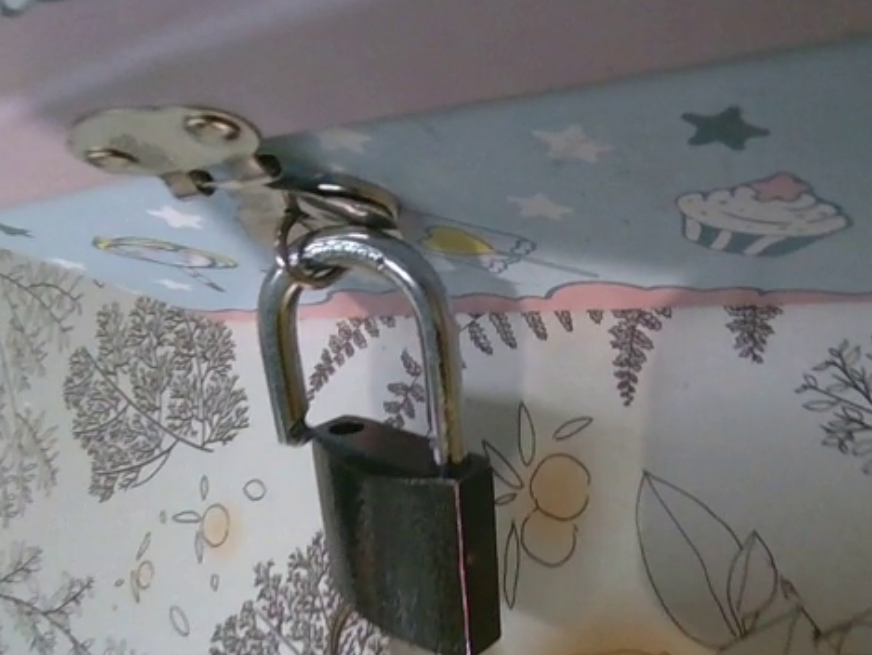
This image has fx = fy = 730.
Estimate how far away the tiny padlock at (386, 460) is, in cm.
9.4
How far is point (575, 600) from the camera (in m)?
0.109
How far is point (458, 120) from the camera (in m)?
0.065
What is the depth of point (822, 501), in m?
0.094
